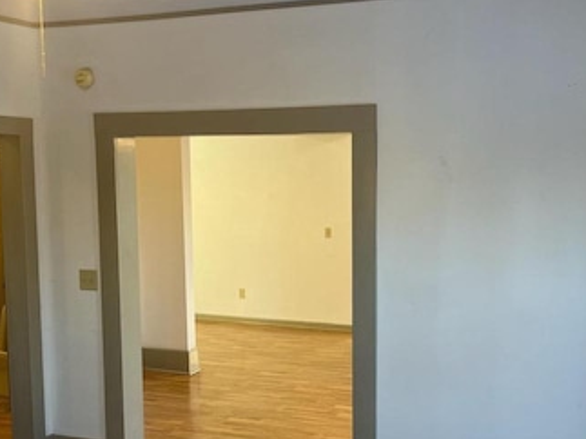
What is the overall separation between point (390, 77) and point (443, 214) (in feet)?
2.18

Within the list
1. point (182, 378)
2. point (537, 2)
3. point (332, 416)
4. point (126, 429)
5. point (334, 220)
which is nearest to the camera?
point (537, 2)

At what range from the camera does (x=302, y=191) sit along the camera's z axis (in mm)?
9161

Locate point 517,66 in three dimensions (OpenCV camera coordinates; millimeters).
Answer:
(955, -648, 3635)

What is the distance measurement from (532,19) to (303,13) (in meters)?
1.06

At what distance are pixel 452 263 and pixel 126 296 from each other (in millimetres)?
1823

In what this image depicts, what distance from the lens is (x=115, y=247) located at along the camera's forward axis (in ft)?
15.0

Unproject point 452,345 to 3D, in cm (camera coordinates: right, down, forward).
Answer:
(72, 57, 381)

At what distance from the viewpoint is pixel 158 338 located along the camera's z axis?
289 inches

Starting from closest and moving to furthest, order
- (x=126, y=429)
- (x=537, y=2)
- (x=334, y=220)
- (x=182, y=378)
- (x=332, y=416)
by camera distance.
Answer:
(x=537, y=2)
(x=126, y=429)
(x=332, y=416)
(x=182, y=378)
(x=334, y=220)

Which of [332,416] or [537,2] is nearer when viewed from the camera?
[537,2]

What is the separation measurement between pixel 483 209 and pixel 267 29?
1351 millimetres

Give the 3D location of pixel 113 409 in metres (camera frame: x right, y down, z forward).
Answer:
(-0.97, 1.02, 4.62)

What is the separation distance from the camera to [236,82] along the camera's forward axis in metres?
4.25

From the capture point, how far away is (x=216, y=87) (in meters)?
4.30

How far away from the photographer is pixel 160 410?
6026 millimetres

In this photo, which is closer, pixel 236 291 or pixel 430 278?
pixel 430 278

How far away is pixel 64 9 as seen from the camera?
435 cm

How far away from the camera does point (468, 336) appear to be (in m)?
3.77

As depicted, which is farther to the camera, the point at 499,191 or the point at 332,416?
the point at 332,416

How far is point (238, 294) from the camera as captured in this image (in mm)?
9619

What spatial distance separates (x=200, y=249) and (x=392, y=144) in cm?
614

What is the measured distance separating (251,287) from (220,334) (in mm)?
745
